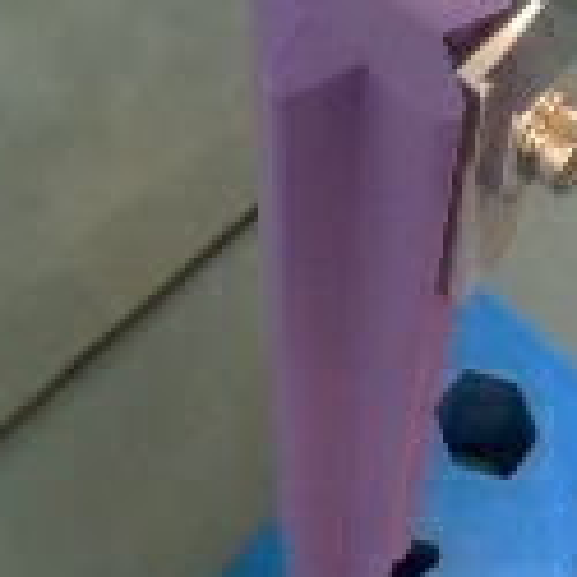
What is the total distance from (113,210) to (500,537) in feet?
0.768

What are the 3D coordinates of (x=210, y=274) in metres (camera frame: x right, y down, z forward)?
(-0.043, -0.005, 0.414)

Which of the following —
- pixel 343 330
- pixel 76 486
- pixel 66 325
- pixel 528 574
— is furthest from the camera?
pixel 66 325

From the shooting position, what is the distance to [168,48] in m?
0.409

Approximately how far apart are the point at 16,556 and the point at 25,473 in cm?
3.3

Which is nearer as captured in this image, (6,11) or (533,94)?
(533,94)

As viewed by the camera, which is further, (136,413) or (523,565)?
(136,413)

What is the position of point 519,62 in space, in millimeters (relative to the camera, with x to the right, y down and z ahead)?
(35, -26, 108)

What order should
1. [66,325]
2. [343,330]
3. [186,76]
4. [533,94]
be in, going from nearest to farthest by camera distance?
[533,94], [343,330], [66,325], [186,76]

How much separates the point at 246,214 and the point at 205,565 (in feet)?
0.558

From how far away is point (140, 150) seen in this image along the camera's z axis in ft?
1.309

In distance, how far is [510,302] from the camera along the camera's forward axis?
1.300 feet

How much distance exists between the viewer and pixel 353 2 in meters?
0.113

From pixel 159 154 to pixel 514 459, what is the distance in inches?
8.76

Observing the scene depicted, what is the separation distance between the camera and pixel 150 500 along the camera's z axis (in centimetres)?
34.1

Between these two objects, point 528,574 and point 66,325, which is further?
point 66,325

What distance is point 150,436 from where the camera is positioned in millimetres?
359

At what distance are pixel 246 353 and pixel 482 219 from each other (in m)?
0.275

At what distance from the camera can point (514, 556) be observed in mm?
265

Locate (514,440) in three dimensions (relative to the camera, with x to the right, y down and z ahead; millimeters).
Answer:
(103, 52, 318)

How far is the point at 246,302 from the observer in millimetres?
403

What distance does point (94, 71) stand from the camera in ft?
1.270

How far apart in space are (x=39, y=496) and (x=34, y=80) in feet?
0.499
